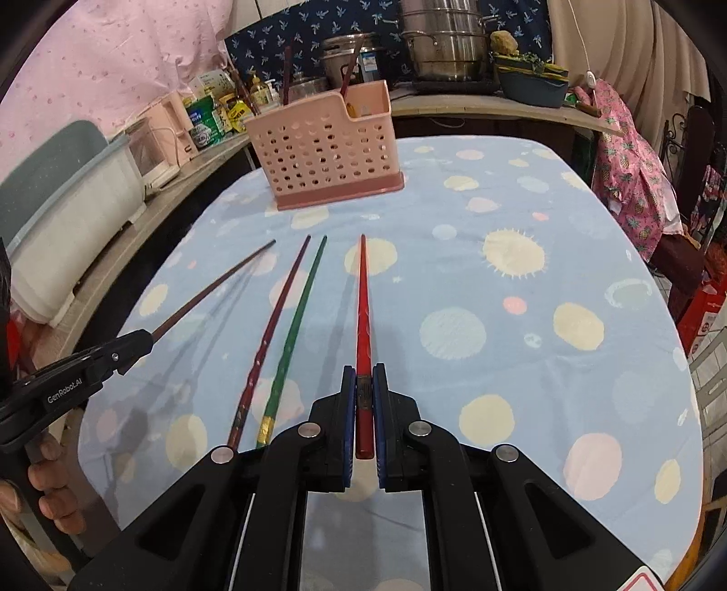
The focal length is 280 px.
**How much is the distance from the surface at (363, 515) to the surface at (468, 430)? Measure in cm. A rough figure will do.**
About 8 cm apart.

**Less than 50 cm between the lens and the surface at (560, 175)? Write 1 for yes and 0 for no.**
1

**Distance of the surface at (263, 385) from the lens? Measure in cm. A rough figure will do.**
I'd estimate 21 cm.

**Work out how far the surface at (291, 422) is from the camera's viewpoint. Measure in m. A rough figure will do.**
That's 0.18 m.

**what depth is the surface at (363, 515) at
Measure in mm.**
133 mm.

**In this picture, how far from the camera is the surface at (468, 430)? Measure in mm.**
I'd estimate 153 mm.

